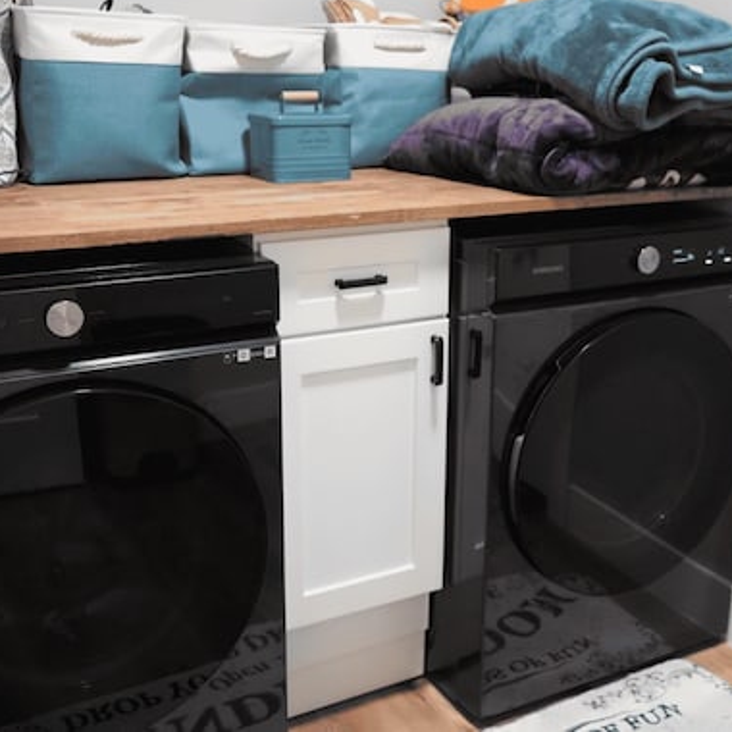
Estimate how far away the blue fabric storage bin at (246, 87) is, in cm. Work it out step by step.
Edge pixels: (241, 23), (241, 173)
Physical size ≈ 29.6 cm
Apparent size = 173 − 23 = 150 px
Focal length ≈ 970 px
Distance = focal length × physical size / apparent size = 970 × 29.6 / 150 = 191.4 cm
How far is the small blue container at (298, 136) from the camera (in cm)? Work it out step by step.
Edge pixels: (245, 136), (351, 136)
Physical size ≈ 20.1 cm
Apparent size = 351 − 245 = 106 px
Distance = focal length × physical size / apparent size = 970 × 20.1 / 106 = 183.9 cm
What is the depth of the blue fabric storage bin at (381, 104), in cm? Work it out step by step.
Edge pixels: (379, 24), (379, 165)
Physical size ≈ 30.2 cm
Apparent size = 165 − 24 = 141 px
Distance = focal length × physical size / apparent size = 970 × 30.2 / 141 = 207.8 cm
